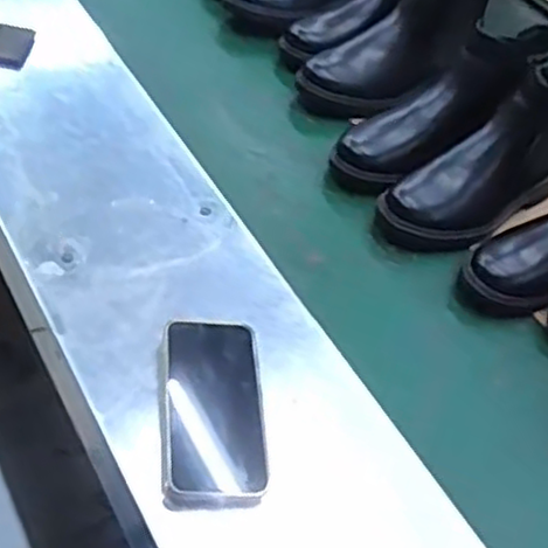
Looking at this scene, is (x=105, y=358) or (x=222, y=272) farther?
(x=222, y=272)

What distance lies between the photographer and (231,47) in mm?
1123

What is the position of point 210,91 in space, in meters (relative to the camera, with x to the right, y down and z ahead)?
(-0.081, -0.235, 1.038)

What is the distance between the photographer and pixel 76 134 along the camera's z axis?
0.87 metres

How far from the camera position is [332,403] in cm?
70.8

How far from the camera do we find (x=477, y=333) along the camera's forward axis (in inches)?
33.33

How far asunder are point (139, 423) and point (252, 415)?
9.2 centimetres

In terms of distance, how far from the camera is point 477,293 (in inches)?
34.58

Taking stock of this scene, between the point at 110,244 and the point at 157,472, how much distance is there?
24.7 centimetres

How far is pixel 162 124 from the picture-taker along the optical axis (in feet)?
3.04

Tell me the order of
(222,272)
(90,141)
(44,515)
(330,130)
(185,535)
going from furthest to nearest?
(44,515)
(330,130)
(90,141)
(222,272)
(185,535)

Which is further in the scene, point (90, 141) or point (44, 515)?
point (44, 515)

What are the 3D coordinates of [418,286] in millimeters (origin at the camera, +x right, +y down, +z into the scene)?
(152, 13, 875)

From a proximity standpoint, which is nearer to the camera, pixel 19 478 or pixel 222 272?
pixel 222 272

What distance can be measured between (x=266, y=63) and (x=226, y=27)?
0.10 meters

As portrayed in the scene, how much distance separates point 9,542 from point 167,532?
2.729 feet

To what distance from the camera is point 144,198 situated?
836 millimetres

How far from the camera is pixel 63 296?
733 millimetres

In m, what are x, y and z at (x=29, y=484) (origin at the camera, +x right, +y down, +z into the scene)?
(-0.409, 0.353, 1.358)

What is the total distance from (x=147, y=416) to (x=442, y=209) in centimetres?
43.1

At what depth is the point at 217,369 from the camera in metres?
0.69

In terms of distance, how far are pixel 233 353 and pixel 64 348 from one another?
0.14 m

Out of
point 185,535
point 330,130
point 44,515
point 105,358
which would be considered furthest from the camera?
point 44,515
